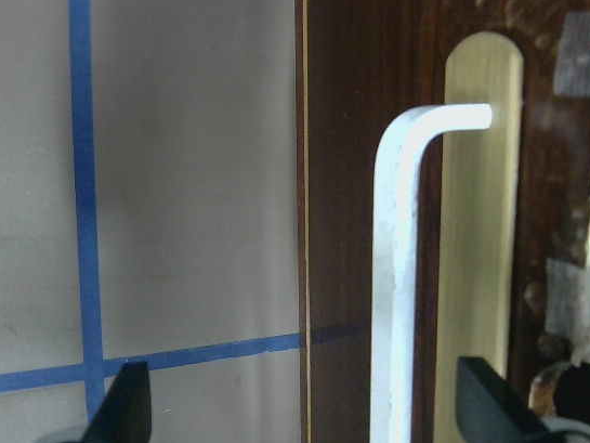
- Determine the left-right offset of the bent metal handle at pixel (405,140) from the fingertips. Use centimetres. Just the number. Positive means right.
= 2.8
- Operator here: in the gripper camera, should I jog up or down to aim at the bent metal handle at pixel (405,140)?
= up
